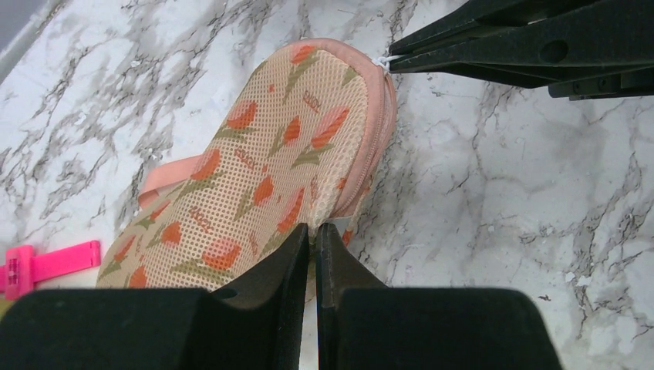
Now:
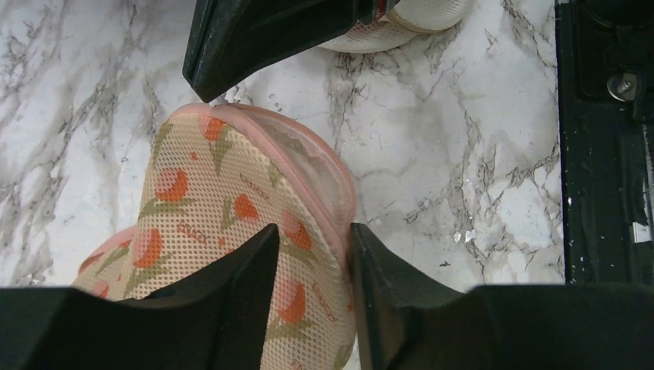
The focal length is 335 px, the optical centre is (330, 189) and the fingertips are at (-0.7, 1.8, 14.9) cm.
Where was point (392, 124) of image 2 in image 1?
[544, 136]
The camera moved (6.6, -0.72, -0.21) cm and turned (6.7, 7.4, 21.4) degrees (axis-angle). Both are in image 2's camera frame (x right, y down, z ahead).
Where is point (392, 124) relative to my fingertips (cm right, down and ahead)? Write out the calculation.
Match in image 1: (544, 136)
Lens distortion: small
Without the rotation = (544, 136) rotated by (-6.7, -7.4, -21.4) degrees = (461, 117)
Disparity in x = 461 - 392 = 69 px
Pixels from centre = 461 - 330 = 131 px
Depth = (focal length * move right - pixels from centre * move ahead) / disparity = (335 * 6.6 - 131 * (-0.21)) / 69 = (2211 - (-27.51)) / 69 = 2238.51 / 69 = 32.4 cm
Right of the camera = (x - centre x) * depth / focal length = (392 - 330) * 32.4 / 335 = 6.0 cm
Down from the camera = (y - centre y) * depth / focal length = (124 - 189) * 32.4 / 335 = -6.3 cm
Offset = (right, down, depth) - fingertips = (6.0, -6.3, 32.4) - (-0.7, 1.8, 14.9) = (6.7, -8.1, 17.5) cm
If I closed now, would that point be between the fingertips? no
